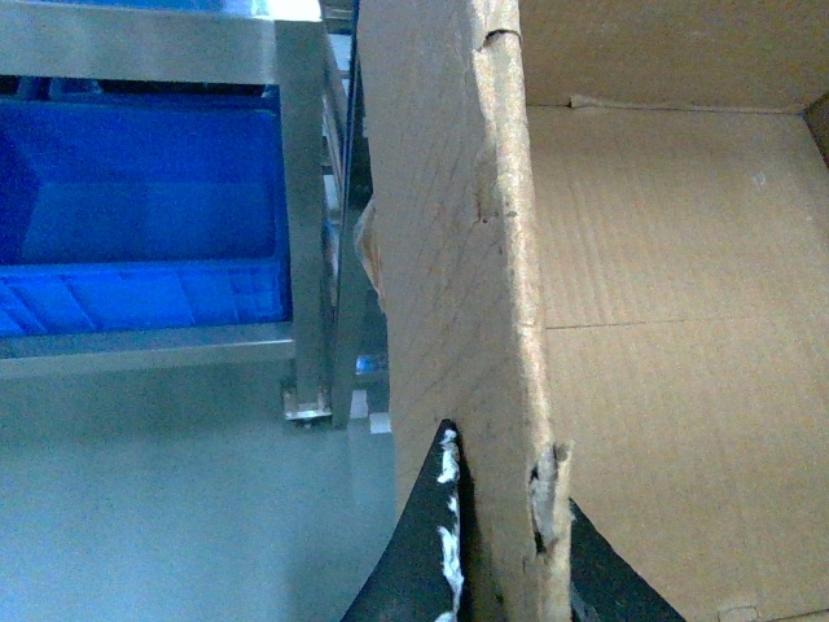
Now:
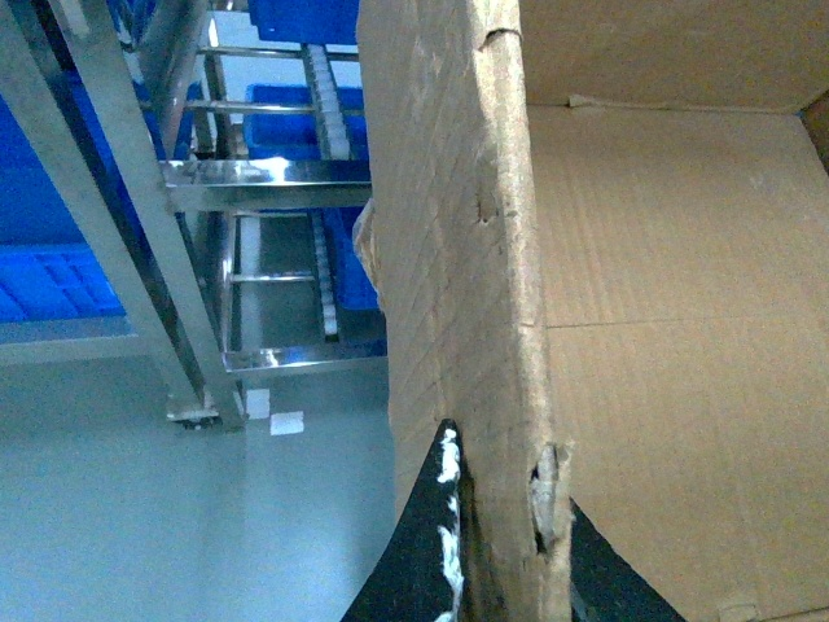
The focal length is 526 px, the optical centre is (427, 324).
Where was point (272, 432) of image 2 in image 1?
[372, 430]
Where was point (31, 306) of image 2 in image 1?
[203, 313]
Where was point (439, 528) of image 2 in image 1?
on the gripper
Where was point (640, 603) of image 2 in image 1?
on the gripper
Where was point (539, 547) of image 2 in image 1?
on the gripper
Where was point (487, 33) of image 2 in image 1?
moved
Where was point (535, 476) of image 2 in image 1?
on the gripper
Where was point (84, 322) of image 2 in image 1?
[240, 327]
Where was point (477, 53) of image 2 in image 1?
moved
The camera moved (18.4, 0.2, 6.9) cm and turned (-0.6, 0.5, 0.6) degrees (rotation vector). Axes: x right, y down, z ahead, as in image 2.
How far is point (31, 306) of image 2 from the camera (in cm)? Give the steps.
Match in image 1: (203, 313)
Lens distortion: small
Without the rotation = (203, 313) rotated by (0.6, -0.5, -0.6) degrees = (197, 310)
Disparity in x = 197 - 31 = 166 px
Pixels from centre = 197 - 427 = -230 px
Depth = (focal length * move right - pixels from centre * move ahead) / disparity = (526 * 18.4 - (-230) * 6.9) / 166 = (9678.4 - (-1587)) / 166 = 11265.4 / 166 = 67.9 cm
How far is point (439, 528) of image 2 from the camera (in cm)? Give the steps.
Match in image 1: it moves with the camera, so can't triangulate
Depth by eye ≈ 6.8 cm
